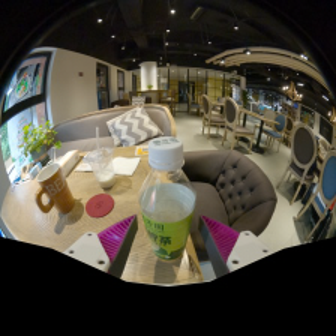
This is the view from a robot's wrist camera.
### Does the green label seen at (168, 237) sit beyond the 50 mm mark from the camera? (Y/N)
Y

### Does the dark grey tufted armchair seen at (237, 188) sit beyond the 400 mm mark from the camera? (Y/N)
Y

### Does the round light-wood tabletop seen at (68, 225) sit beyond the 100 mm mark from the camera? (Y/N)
Y

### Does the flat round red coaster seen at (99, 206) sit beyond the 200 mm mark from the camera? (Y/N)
Y

